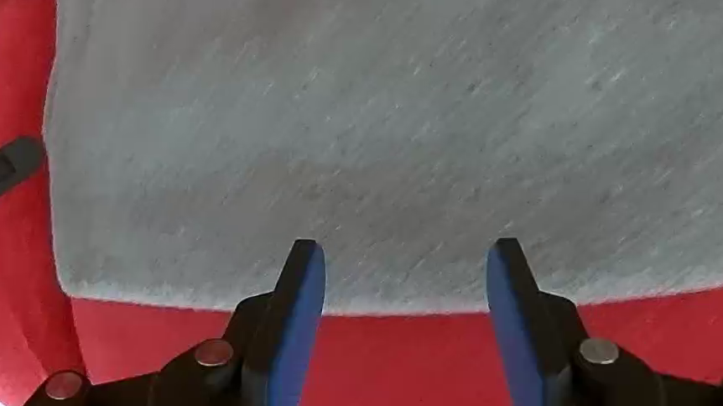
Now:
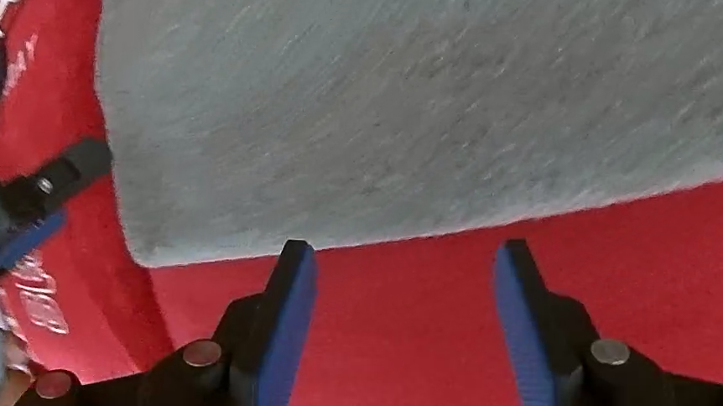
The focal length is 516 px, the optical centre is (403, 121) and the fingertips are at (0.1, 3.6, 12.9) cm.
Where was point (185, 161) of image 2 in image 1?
[115, 216]
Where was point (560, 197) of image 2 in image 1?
[393, 304]
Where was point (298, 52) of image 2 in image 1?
[215, 157]
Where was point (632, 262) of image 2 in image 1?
[453, 356]
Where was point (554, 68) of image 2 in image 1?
[398, 212]
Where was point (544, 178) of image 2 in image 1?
[382, 289]
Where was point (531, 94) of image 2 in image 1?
[379, 227]
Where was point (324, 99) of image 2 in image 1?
[230, 198]
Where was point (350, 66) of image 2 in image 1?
[253, 178]
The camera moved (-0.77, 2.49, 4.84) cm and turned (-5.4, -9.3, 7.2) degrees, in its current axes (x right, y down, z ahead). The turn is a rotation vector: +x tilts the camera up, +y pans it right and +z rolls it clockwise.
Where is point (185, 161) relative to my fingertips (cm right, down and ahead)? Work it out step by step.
Match in image 1: (115, 216)
Lens distortion: too large to triangulate
Depth by eye ≈ 20.6 cm
Right of the camera ≈ -9.3 cm
Down from the camera ≈ 1.7 cm
Offset = (right, down, depth) − fingertips = (-9.3, 1.7, 20.6) − (0.1, 3.6, 12.9) = (-9.4, -1.9, 7.7) cm
Between the fingers? no
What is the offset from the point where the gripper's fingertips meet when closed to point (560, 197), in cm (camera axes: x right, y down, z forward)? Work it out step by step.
Match in image 1: (393, 304)
Lens distortion: too large to triangulate
Depth by eye ≈ 11.6 cm
Right of the camera ≈ 3.7 cm
Down from the camera ≈ 1.8 cm
Offset = (right, down, depth) − fingertips = (3.7, 1.8, 11.6) − (0.1, 3.6, 12.9) = (3.6, -1.8, -1.3) cm
Between the fingers? no
